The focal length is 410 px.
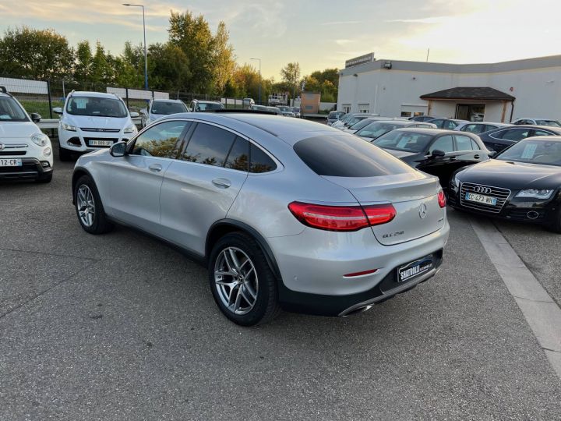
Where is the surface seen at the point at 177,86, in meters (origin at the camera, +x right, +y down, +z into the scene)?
(-13.65, -16.44, 54.12)

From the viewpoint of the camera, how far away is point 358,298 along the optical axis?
9.16 feet

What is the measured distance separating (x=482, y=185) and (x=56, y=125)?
13.3m

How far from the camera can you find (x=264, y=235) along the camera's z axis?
9.55 feet

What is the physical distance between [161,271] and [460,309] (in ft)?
9.75

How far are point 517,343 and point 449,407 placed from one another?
3.81ft

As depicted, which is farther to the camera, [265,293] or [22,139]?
[22,139]

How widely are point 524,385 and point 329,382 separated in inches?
51.4

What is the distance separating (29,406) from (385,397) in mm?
2098

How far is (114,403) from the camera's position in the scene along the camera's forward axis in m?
2.40

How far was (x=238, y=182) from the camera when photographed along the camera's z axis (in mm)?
3205

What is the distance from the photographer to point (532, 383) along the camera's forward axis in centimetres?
275

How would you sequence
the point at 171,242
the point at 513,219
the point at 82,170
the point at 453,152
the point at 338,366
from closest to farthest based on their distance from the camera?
the point at 338,366 → the point at 171,242 → the point at 82,170 → the point at 513,219 → the point at 453,152

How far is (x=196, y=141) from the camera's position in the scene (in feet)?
12.5

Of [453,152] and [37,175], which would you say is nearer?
[37,175]

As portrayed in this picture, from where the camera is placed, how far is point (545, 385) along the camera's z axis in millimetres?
2732

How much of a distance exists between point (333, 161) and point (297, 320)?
1.37 metres

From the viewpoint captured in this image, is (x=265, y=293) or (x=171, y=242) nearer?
(x=265, y=293)

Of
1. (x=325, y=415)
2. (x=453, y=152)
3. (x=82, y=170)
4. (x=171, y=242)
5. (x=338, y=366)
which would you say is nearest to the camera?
(x=325, y=415)

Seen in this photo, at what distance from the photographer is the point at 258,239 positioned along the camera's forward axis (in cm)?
295

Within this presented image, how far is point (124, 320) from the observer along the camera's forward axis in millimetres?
3318

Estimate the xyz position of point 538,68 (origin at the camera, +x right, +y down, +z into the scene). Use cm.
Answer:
(2197, -1203, 3481)

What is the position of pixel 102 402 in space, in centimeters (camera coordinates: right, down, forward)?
(-104, 113, 240)
